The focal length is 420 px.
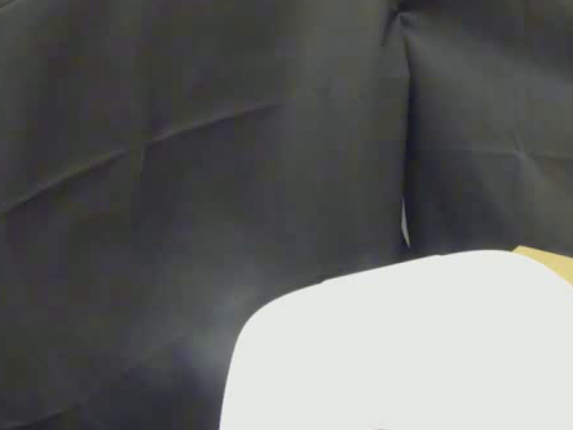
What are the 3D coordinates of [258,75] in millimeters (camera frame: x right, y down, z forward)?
(-58, -219, 568)

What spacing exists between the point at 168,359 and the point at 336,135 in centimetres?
45.2

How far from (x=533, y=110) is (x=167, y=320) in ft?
2.095

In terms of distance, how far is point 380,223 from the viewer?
694 millimetres

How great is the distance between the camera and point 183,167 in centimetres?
54.8

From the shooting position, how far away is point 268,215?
61.4cm

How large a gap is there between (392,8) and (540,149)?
376 millimetres

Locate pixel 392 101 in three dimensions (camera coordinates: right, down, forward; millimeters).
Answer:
(164, -218, 662)

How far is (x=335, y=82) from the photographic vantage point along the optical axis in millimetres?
618

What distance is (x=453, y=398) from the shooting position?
159mm

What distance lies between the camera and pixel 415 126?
0.715 metres

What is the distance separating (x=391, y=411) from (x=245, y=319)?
1.563 ft

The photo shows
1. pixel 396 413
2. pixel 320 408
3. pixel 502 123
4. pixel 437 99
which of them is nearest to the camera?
pixel 396 413

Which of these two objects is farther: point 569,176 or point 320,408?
point 569,176

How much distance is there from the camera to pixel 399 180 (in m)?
0.693

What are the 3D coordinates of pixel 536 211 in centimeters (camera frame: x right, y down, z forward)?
(39.0, -1.2, 56.6)

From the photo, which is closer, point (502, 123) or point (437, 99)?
point (502, 123)

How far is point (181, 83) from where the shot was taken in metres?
0.525

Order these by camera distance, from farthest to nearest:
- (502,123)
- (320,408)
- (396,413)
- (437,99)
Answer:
(437,99)
(502,123)
(320,408)
(396,413)

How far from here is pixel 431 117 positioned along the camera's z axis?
68.1 cm

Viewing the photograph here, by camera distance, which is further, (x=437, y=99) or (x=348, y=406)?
(x=437, y=99)

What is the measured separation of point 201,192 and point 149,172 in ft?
0.268

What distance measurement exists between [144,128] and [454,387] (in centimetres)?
49.1
